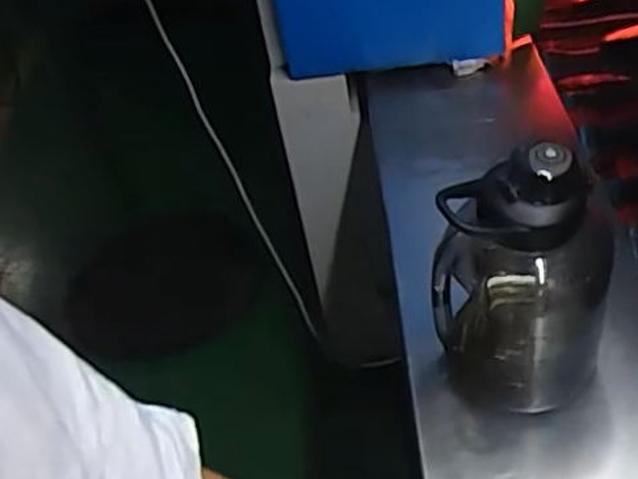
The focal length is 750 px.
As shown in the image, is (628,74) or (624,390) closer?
(624,390)

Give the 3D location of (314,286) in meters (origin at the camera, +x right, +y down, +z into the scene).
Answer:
(-0.006, 0.084, 1.363)

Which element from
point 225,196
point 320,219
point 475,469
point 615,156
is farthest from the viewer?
point 225,196

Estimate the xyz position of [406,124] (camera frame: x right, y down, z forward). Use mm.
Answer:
(116, -154, 983)

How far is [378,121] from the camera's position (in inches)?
39.03

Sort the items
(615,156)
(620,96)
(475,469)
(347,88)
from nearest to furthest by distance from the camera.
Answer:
1. (475,469)
2. (615,156)
3. (347,88)
4. (620,96)

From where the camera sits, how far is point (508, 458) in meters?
0.58

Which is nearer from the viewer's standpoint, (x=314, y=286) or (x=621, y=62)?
(x=621, y=62)

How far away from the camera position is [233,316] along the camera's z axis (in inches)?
75.96

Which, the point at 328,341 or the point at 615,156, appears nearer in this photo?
the point at 615,156

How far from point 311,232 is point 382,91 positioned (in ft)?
1.18

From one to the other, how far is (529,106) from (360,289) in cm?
48.6

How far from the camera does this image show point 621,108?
1.12 meters

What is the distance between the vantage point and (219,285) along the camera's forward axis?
191.1 centimetres

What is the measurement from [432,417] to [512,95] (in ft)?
1.61

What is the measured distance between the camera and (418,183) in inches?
33.93

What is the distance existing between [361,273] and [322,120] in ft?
1.06

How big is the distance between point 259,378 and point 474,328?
1.35 metres

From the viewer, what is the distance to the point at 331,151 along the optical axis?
1.12 meters

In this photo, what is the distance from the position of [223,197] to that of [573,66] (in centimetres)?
96.2

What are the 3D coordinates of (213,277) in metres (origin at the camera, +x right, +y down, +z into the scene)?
(-0.255, 0.092, 1.912)

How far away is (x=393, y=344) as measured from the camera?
134.3 cm

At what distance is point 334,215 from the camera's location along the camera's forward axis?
1228mm
